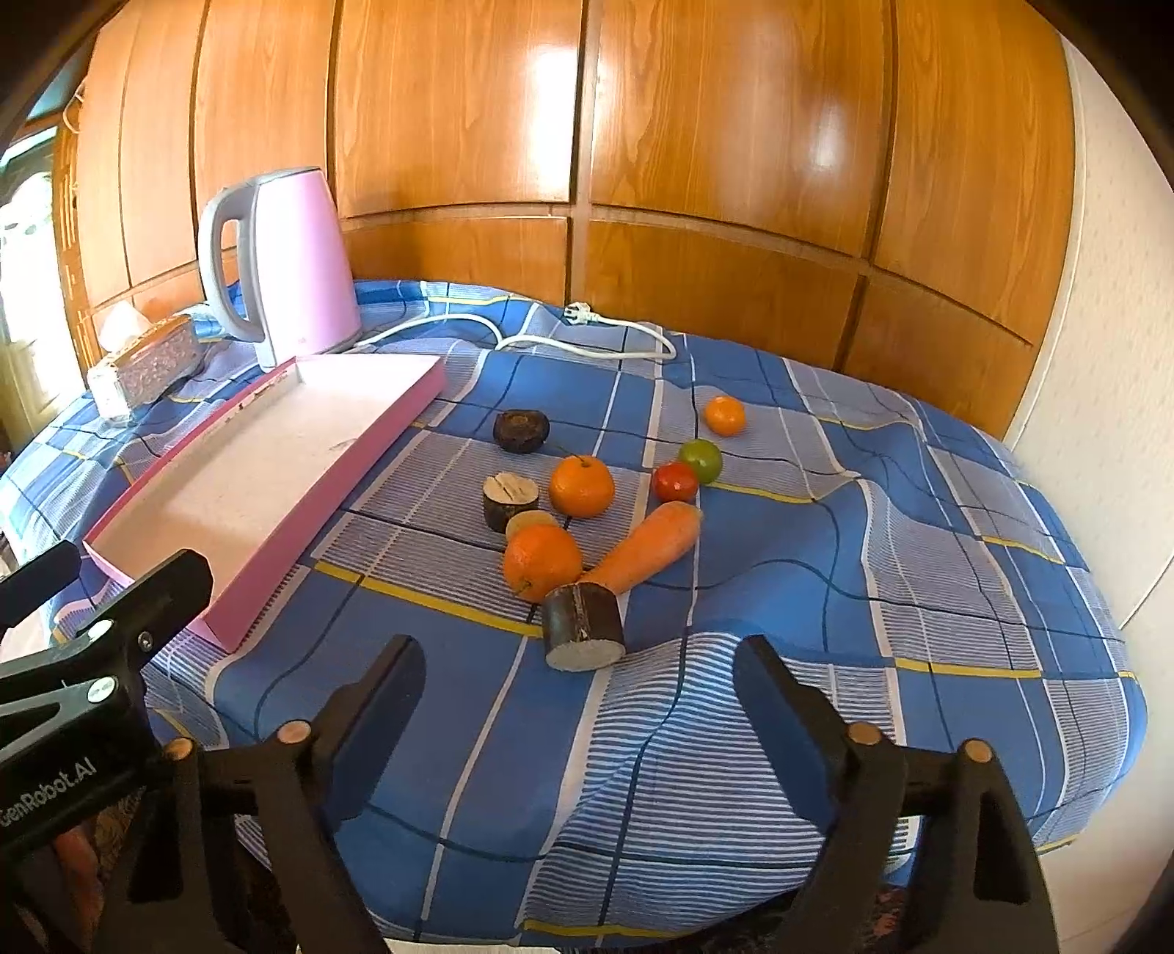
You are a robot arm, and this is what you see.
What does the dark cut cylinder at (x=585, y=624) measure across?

About 3.3 centimeters.

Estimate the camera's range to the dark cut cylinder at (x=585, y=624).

Estimated at 17.6 centimeters.

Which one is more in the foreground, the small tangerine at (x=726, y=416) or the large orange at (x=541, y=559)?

The large orange is closest.

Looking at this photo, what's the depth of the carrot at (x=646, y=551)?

23.1 centimeters or so.

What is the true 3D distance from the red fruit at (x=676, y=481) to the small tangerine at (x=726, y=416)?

That's roughly 11.2 centimeters.

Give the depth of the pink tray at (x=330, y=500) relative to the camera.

The pink tray at (x=330, y=500) sits about 24.9 centimeters away.

